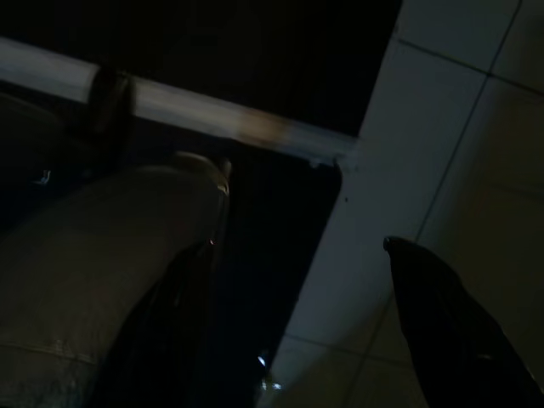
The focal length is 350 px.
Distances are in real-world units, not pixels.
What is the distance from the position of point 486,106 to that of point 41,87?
742mm

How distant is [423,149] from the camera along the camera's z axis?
24.23 inches

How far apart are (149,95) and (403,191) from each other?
0.463 metres

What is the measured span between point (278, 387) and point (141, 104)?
582 millimetres

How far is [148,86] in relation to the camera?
0.552 m

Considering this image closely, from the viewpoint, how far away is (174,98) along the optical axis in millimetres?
552

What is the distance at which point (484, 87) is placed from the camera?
0.606 meters

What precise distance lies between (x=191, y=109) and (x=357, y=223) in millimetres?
345

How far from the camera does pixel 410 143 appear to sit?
0.611 m

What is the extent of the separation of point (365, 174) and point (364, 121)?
0.093m

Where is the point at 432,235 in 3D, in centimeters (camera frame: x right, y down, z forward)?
(29.8, 7.0, 63.6)

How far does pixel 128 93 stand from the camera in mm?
541

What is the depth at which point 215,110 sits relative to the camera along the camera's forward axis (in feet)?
1.839

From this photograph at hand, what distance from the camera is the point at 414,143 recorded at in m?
0.611

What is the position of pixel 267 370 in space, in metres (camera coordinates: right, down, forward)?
(-0.008, 0.336, 0.671)

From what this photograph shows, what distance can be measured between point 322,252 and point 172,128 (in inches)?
13.15

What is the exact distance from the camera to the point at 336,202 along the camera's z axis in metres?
0.607

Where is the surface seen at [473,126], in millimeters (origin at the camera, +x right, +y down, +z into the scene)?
(363, -128, 615)
